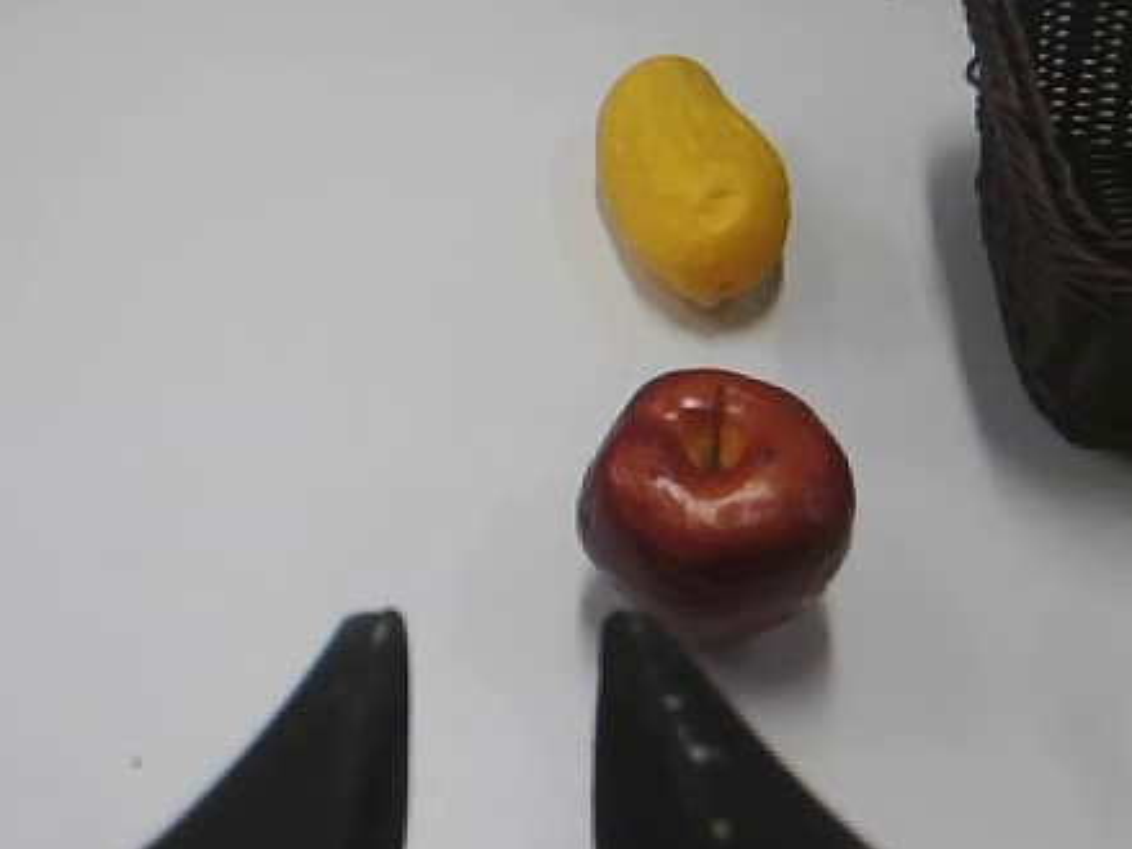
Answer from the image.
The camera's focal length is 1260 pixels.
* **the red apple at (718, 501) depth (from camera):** 31.9 cm
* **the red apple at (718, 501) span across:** 6.8 cm
